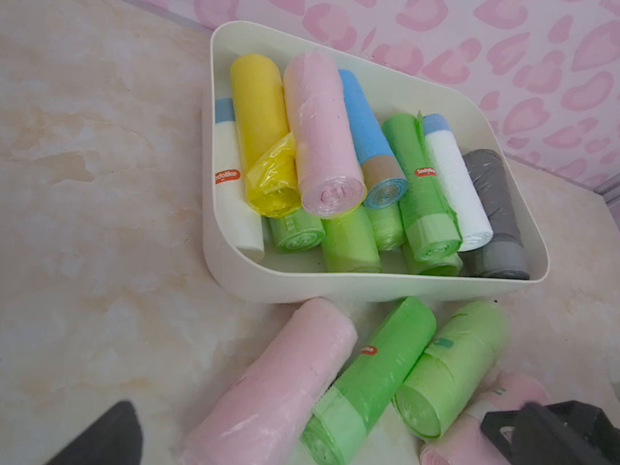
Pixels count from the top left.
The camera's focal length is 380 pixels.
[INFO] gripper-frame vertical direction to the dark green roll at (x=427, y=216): Down.
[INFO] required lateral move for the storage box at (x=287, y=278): Left.
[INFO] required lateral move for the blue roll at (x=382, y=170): Right.
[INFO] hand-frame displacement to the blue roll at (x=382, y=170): 5.0 centimetres right, 4.4 centimetres down, 26.0 centimetres forward.
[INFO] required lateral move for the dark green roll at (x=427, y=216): Right.
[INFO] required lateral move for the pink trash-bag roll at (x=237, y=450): Left.
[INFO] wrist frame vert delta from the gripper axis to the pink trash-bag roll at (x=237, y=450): 13.3 centimetres down.
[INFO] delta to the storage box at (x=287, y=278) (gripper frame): 2.7 centimetres left, 7.4 centimetres down, 15.2 centimetres forward.
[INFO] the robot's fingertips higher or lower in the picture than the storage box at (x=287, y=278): Lower.
